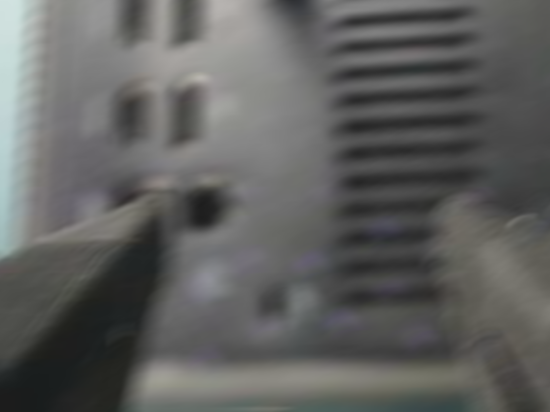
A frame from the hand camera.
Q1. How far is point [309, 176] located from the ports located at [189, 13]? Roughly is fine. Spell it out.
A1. Five centimetres

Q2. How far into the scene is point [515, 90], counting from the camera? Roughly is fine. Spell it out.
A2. Twenty-five centimetres

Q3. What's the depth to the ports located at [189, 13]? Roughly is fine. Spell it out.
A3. Twenty-six centimetres

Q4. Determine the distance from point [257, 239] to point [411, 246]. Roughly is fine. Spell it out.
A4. Three centimetres

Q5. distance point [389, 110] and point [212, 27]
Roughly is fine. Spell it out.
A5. Four centimetres

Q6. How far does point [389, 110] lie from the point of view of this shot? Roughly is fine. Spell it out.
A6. Twenty-five centimetres

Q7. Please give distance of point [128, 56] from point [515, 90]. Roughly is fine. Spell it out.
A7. Eight centimetres

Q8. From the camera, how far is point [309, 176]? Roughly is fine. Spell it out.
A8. Twenty-four centimetres

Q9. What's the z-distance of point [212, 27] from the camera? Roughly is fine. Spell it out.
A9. Twenty-six centimetres

